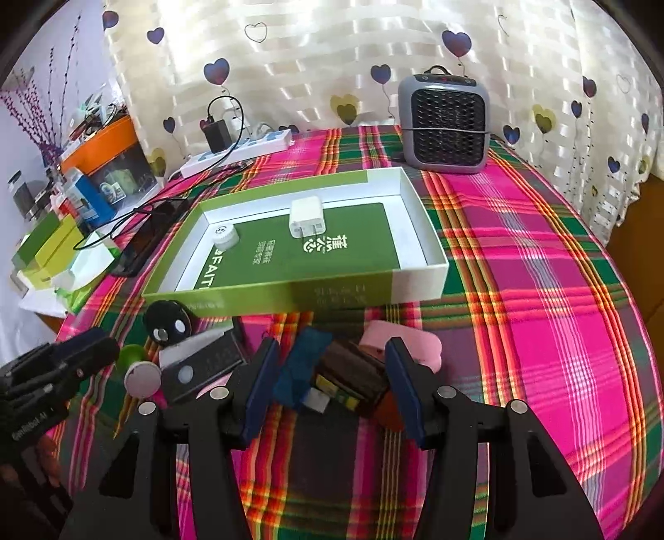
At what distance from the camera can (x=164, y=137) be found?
1.486 feet

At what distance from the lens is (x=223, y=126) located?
1.426 feet

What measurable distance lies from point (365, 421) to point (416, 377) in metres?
0.062

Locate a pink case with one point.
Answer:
[410, 342]

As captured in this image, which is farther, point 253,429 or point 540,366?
point 540,366

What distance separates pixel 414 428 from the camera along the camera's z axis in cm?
6.8

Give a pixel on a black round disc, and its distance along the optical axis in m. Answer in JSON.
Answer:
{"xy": [167, 322], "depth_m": 0.172}

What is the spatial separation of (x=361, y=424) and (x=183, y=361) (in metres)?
0.121

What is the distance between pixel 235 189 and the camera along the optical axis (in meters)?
0.347

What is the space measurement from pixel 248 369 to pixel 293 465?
7.4cm

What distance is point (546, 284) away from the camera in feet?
0.515

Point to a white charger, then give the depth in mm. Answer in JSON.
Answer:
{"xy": [306, 216], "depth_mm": 229}

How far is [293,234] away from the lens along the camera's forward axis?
0.235m

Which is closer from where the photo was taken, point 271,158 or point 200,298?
point 200,298

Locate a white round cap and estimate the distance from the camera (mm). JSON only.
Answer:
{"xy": [224, 235], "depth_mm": 237}

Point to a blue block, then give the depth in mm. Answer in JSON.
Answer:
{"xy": [302, 366], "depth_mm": 142}

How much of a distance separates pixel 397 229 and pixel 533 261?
0.133 metres

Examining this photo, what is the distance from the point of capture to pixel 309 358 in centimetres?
14.5

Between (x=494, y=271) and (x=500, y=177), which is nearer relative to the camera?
(x=494, y=271)

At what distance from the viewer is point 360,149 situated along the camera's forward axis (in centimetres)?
38.4

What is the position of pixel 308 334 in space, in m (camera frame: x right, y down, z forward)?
(-0.014, 0.035, 0.156)

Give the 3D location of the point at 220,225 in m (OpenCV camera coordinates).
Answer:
(-0.116, -0.056, 0.248)

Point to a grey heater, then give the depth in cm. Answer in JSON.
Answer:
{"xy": [444, 124], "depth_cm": 24.1}
